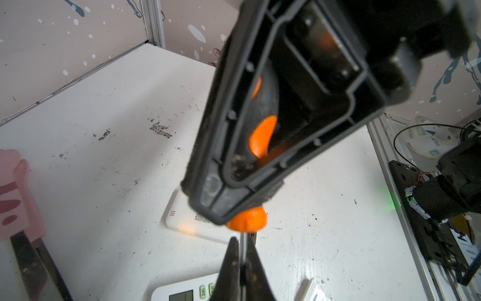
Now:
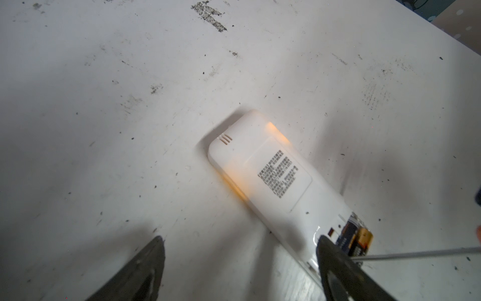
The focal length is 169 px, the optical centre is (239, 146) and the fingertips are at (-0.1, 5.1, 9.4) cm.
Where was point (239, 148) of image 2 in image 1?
[180, 213]
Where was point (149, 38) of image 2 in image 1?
[128, 154]
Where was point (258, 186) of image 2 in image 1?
[196, 222]
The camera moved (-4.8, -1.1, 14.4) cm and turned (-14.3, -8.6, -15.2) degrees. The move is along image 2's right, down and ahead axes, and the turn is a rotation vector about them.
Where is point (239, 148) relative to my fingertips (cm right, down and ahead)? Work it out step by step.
In image 1: (180, 213)
Lens distortion: small, but non-square pixels can throw off triangulation
Depth ≈ 11.9 cm
Right of the camera = (x - centre x) * depth / focal length = (239 - 239) * 11.9 / 169 = 0.0 cm
Down from the camera = (y - centre y) * depth / focal length = (148 - 146) * 11.9 / 169 = 0.1 cm
From the fingertips = (right, down, depth) - fingertips = (0.0, 0.1, 11.9) - (-0.1, 5.1, 9.4) = (0.1, -5.0, 2.5) cm
If I closed now, would that point be between the fingertips? no
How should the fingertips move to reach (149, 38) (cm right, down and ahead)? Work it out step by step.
In image 1: (128, 154)
Lens distortion: small, but non-square pixels can throw off triangulation
Depth ≈ 15.7 cm
Right of the camera ≈ -8.4 cm
Down from the camera ≈ -9.4 cm
From the fingertips = (right, down, depth) - fingertips = (-8.4, -9.4, 15.7) - (-0.1, 5.1, 9.4) = (-8.3, -14.5, 6.3) cm
If I closed now, would that point be between the fingertips? no
